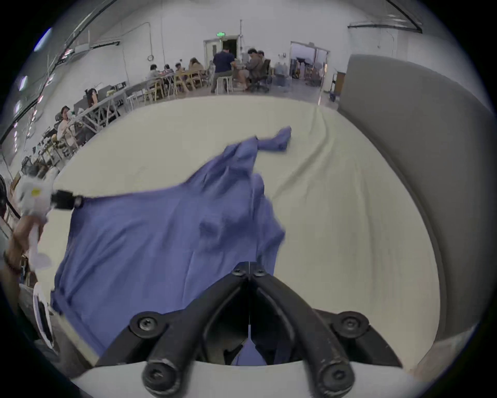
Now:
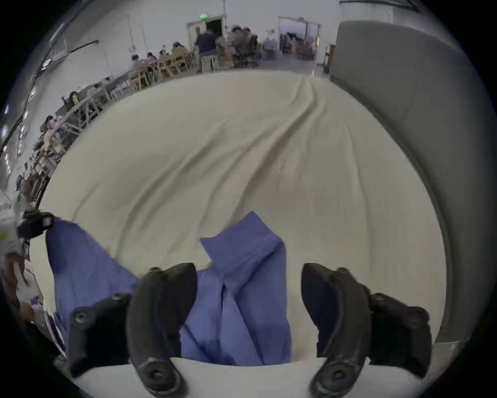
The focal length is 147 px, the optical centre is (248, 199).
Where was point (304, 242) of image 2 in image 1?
[327, 236]
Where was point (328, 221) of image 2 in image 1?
[342, 223]
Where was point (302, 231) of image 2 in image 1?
[325, 229]
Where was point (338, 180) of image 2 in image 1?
[347, 197]
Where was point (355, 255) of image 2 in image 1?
[362, 248]
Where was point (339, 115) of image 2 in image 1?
[347, 147]
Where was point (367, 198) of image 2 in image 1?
[368, 210]
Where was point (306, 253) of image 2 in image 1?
[329, 244]
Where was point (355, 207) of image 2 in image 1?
[359, 216]
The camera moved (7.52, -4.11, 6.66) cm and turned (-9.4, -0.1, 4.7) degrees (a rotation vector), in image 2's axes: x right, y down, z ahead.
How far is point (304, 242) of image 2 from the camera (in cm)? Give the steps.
In image 1: (327, 236)
Lens distortion: too large to triangulate
Depth by eye ≈ 18.2 cm
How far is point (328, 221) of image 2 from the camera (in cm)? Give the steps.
In image 1: (342, 223)
Lens distortion: too large to triangulate
Depth by eye ≈ 19.6 cm
